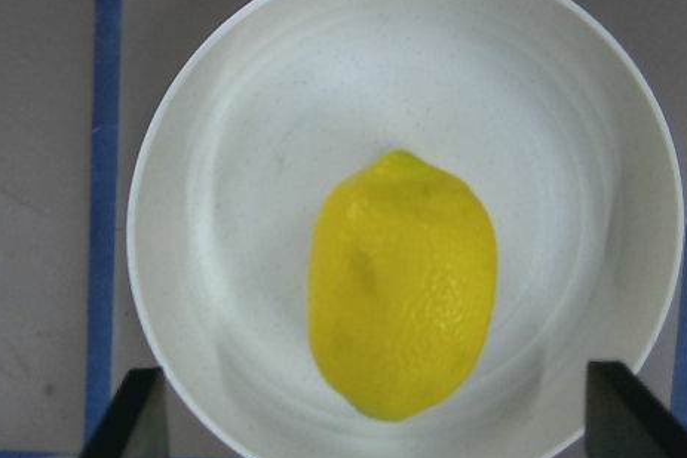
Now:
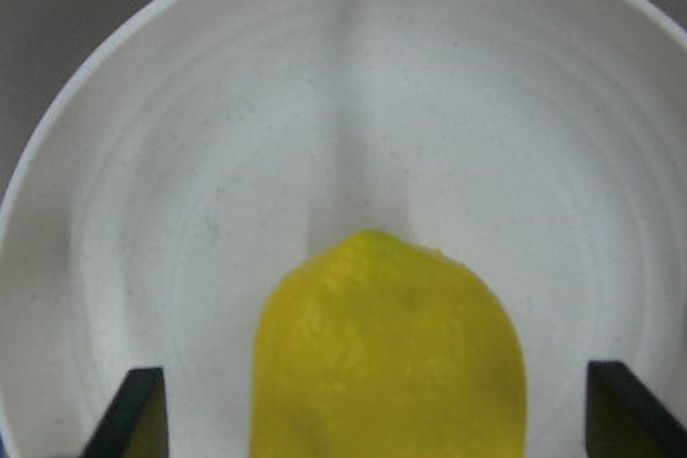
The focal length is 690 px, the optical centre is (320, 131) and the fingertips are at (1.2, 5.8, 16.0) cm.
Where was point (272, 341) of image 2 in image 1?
[334, 217]
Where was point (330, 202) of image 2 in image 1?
[363, 144]
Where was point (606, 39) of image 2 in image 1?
[557, 36]
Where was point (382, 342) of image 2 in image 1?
[409, 213]
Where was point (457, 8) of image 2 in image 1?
[458, 11]
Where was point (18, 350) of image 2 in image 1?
[145, 238]
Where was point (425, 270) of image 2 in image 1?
[436, 174]
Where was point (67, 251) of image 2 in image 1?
[179, 172]
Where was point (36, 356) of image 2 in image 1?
[155, 245]
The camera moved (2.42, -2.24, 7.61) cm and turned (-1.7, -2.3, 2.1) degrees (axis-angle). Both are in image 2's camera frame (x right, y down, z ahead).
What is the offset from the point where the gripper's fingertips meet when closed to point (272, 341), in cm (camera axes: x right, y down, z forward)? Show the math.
Same point in image 1: (334, 217)
Lens distortion: small
Corrected for the turn = (334, 217) rotated by (1.7, 2.3, -2.1) degrees = (364, 195)
Disparity in y = 195 − 341 = -146 px
Pixels from centre = 195 − 131 = 64 px
Depth = (focal length × move down − pixels from centre × move ahead) / disparity = (690 × (-2.24) − 64 × 7.61) / (-146) = (-1545.6 − 487.04) / (-146) = -2032.64 / (-146) = 13.9 cm
Right of the camera = (x − centre x) × depth / focal length = (272 − 320) × 13.9 / 690 = -1.0 cm
Down from the camera = (y − centre y) × depth / focal length = (341 − 131) × 13.9 / 690 = 4.2 cm
Offset = (right, down, depth) − fingertips = (-1.0, 4.2, 13.9) − (1.2, 5.8, 16.0) = (-2.2, -1.6, -2.1) cm
If I closed now, would that point be between the fingertips? maybe
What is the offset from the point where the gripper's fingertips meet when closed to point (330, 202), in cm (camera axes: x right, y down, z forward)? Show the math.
Same point in image 1: (363, 144)
Lens distortion: small
Corrected for the turn = (363, 144) rotated by (1.7, 2.3, -2.1) degrees = (391, 121)
Disparity in y = 121 − 202 = -81 px
Pixels from centre = 121 − 131 = -10 px
Depth = (focal length × move down − pixels from centre × move ahead) / disparity = (690 × (-2.24) − (-10) × 7.61) / (-81) = (-1545.6 − (-76.1)) / (-81) = -1469.5 / (-81) = 18.1 cm
Right of the camera = (x − centre x) × depth / focal length = (330 − 320) × 18.1 / 690 = 0.3 cm
Down from the camera = (y − centre y) × depth / focal length = (202 − 131) × 18.1 / 690 = 1.9 cm
Offset = (right, down, depth) − fingertips = (0.3, 1.9, 18.1) − (1.2, 5.8, 16.0) = (-0.9, -3.9, 2.1) cm
If I closed now, would that point be between the fingertips? no
